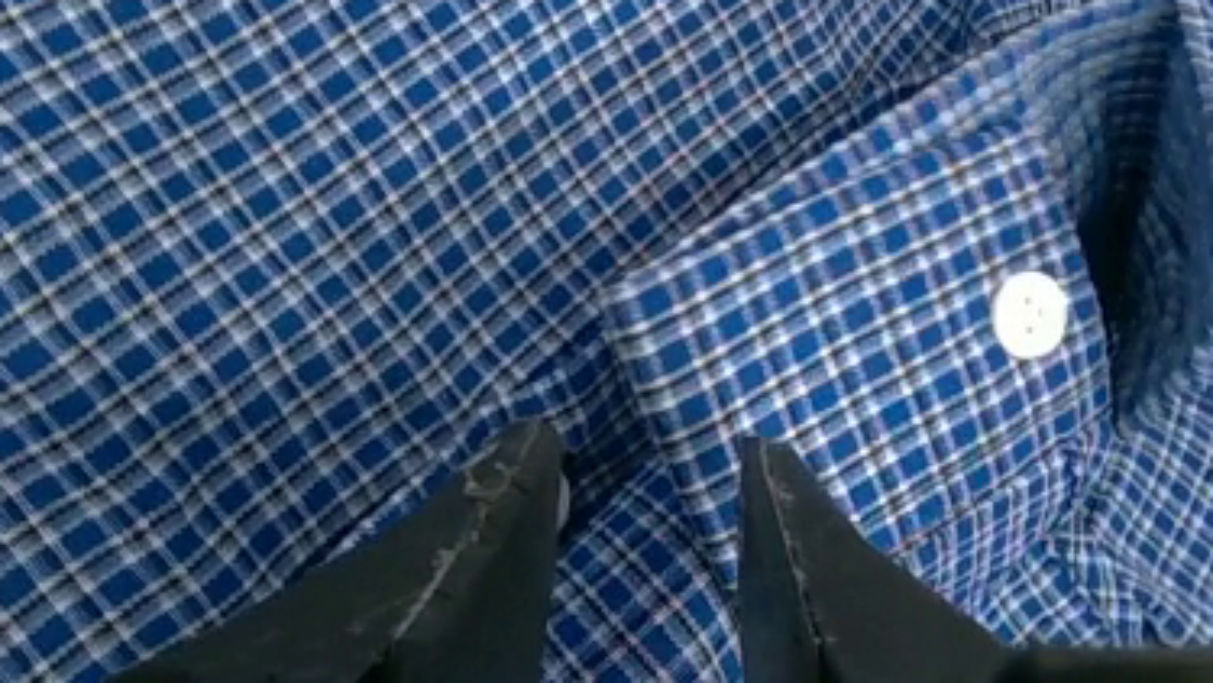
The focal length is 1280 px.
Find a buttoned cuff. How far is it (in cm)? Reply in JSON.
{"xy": [1033, 309], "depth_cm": 18.8}
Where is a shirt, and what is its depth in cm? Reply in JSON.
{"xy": [240, 17], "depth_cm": 16.3}
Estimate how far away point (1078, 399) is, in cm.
19.5
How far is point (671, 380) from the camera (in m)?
0.164
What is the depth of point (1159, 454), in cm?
24.5
